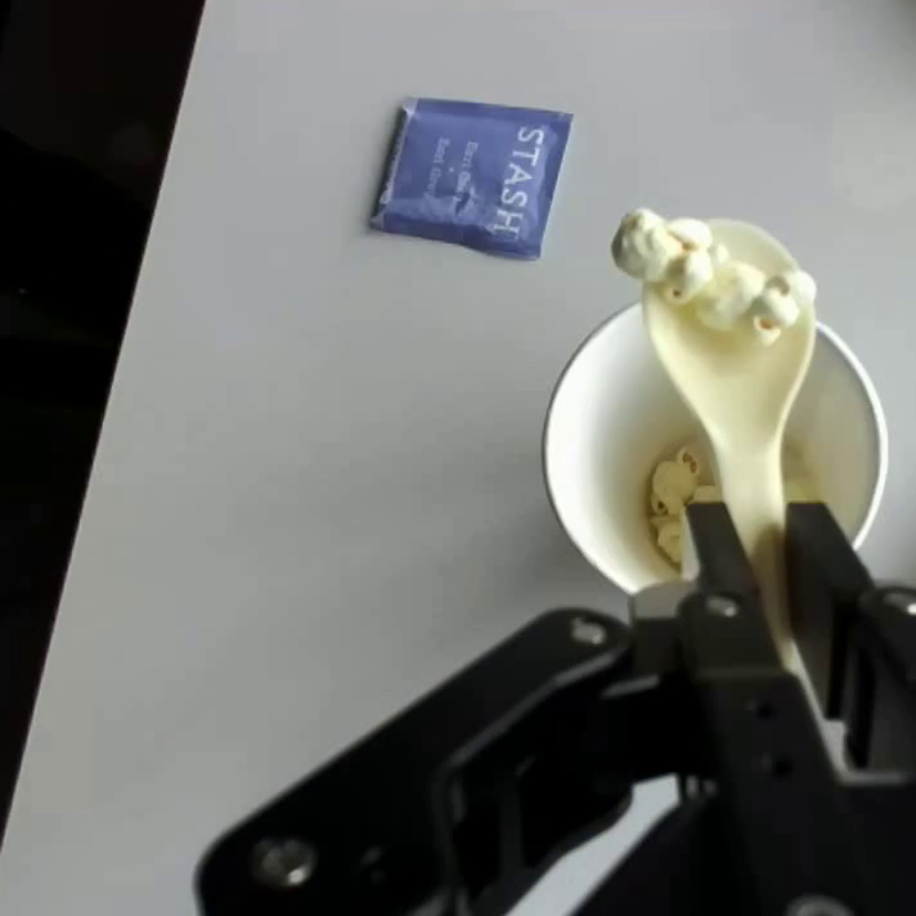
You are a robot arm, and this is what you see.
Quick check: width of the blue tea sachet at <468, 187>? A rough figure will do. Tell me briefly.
7 cm, roughly.
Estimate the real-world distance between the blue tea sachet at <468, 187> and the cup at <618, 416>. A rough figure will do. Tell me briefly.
~17 cm
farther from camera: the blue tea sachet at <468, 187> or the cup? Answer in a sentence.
The blue tea sachet is further away.
